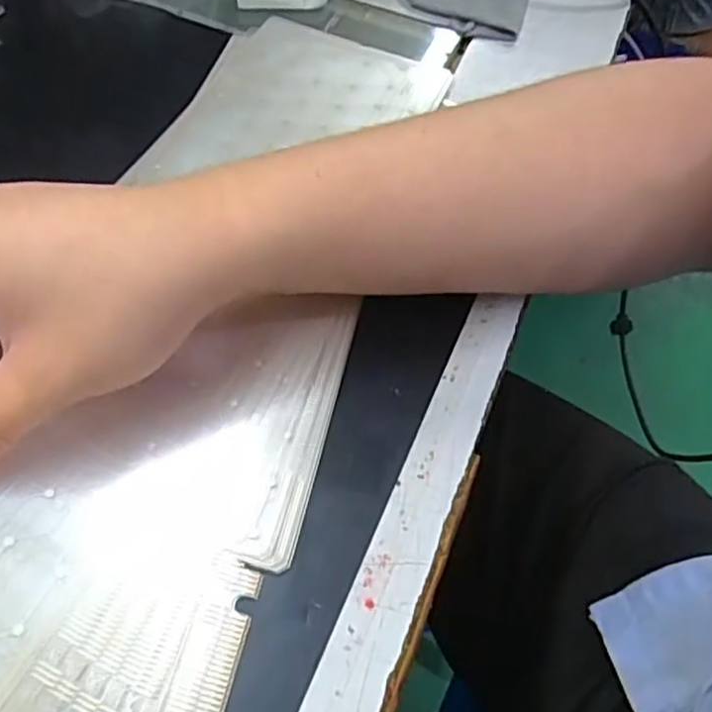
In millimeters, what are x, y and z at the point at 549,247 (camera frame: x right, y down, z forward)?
(72, -41, 249)

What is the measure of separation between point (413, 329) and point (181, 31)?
0.26 m

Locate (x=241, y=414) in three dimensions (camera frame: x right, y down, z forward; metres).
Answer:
(-0.043, 0.021, 0.241)

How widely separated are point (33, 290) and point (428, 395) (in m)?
0.15

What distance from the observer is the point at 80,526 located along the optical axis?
0.695 ft

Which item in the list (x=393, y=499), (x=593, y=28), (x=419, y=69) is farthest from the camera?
(x=593, y=28)

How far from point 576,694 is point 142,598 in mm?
316

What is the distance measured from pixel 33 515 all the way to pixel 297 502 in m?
0.09

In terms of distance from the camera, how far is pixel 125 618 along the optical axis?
7.86 inches

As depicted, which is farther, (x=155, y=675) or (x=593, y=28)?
(x=593, y=28)

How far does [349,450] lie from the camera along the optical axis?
24.4 centimetres

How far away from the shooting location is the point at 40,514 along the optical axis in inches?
8.24

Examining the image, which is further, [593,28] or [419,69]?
[593,28]

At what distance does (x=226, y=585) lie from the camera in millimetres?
212

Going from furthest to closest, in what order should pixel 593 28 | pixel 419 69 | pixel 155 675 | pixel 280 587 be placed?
pixel 593 28 > pixel 419 69 > pixel 280 587 > pixel 155 675

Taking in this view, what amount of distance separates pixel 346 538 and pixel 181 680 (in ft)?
0.22

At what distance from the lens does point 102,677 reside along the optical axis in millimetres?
190

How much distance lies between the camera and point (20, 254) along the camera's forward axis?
181 millimetres

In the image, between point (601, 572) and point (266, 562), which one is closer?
point (266, 562)

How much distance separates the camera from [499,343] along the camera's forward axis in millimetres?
276

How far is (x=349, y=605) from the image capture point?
217 millimetres

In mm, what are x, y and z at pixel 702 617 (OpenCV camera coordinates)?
(203, 153, 409)
